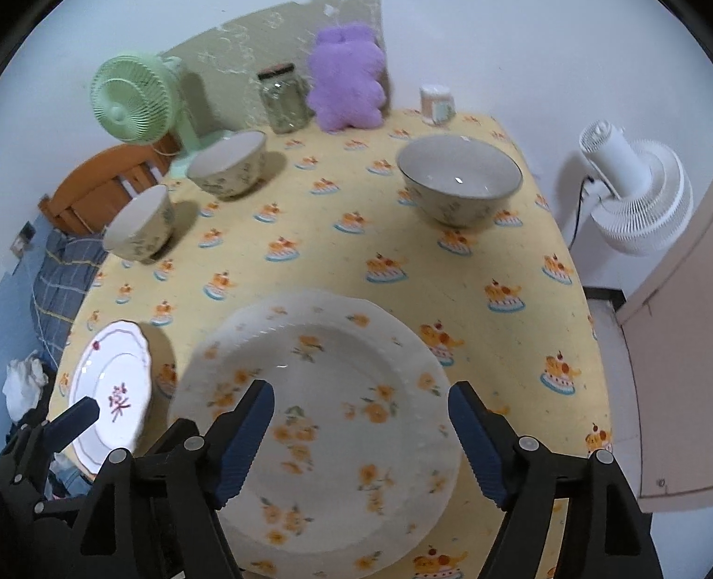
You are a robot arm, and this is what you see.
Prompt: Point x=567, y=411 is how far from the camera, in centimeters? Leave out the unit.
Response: 17.1

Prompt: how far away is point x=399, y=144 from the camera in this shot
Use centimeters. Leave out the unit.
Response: 41.3

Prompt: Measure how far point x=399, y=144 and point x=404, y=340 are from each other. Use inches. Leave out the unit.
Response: 13.8

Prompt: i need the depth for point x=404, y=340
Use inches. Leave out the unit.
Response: 7.3

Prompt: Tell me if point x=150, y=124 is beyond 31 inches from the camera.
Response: Nope.

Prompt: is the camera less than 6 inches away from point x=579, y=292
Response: Nope.

